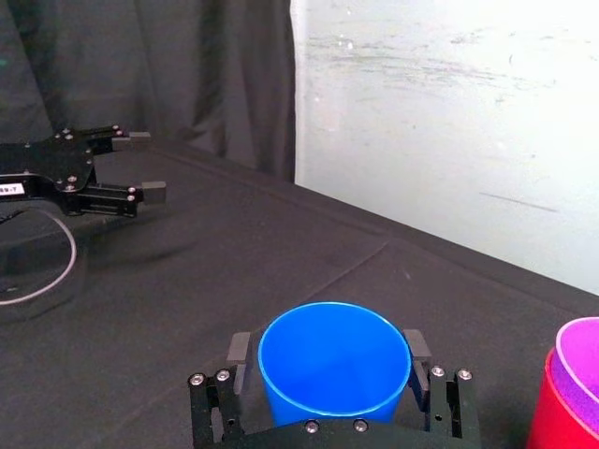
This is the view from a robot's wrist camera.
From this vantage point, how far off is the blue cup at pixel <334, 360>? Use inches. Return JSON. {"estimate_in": 7.7}
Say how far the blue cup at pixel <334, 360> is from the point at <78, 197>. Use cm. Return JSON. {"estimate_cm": 22.4}
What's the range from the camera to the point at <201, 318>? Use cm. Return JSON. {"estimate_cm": 29.2}
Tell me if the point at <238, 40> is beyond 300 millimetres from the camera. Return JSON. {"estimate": true}
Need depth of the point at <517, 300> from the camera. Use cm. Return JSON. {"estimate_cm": 31.3}
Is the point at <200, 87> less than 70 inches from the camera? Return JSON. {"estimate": true}
